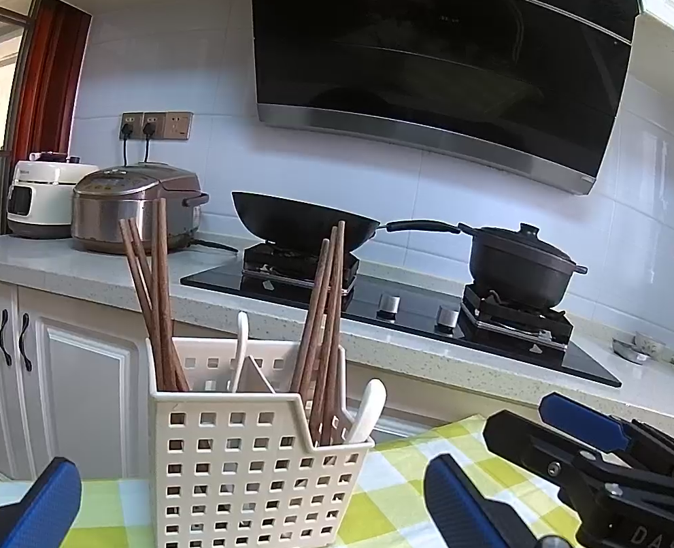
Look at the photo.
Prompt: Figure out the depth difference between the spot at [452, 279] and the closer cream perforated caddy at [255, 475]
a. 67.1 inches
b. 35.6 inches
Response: b

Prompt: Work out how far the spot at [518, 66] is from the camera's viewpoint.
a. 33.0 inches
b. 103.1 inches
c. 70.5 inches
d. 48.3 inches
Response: a

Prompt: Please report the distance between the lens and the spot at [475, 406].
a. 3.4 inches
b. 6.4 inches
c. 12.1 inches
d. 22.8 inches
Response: d

